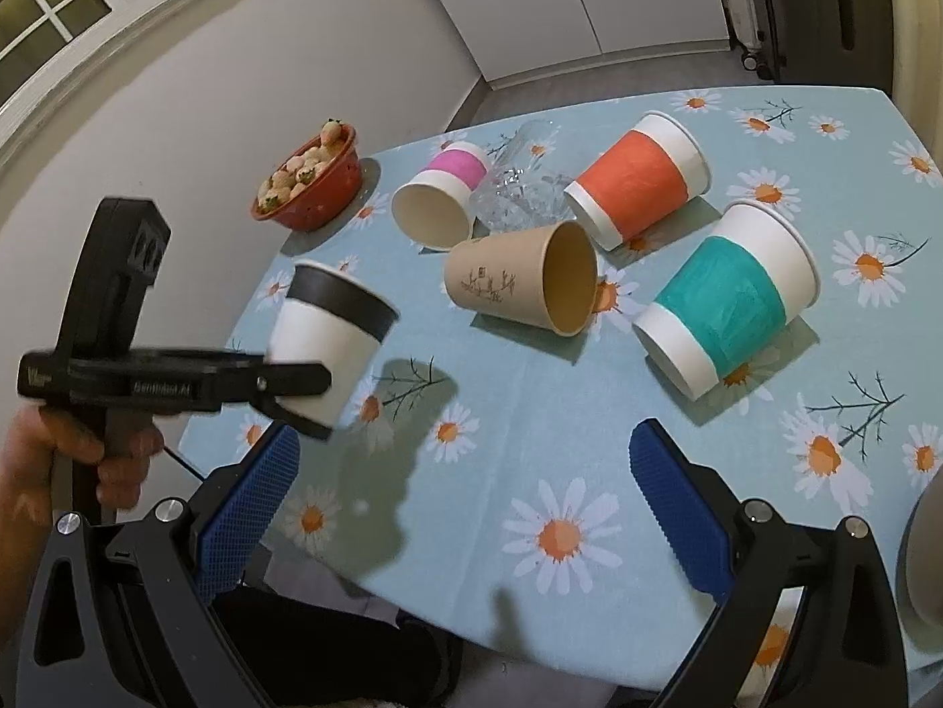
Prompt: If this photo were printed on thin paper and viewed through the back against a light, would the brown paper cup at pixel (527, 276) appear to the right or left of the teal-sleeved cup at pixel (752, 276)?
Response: right

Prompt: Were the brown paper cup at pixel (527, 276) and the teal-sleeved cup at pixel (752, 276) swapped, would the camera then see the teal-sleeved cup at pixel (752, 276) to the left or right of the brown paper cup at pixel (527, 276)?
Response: left

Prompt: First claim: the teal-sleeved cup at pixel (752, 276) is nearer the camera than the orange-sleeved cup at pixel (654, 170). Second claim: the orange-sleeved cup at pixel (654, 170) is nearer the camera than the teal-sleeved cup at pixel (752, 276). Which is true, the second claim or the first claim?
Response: the first claim

